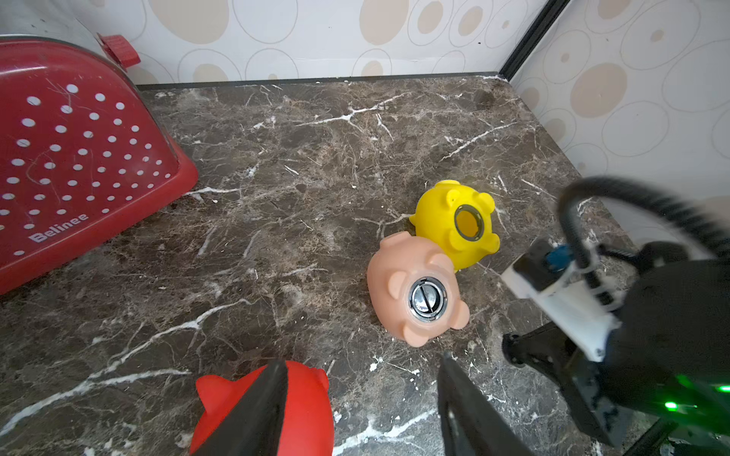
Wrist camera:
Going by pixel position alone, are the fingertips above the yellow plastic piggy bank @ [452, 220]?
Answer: No.
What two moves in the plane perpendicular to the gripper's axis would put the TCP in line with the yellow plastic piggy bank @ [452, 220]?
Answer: It's 115 mm right and 50 mm down.
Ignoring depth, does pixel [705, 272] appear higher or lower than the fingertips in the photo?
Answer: Pixel [705, 272] is higher in the photo.
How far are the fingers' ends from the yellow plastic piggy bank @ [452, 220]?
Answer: 260 mm away.
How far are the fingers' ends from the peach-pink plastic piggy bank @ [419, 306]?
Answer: 188 mm away.
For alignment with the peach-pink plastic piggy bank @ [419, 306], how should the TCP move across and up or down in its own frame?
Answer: You'd move 62 mm right and 104 mm down.
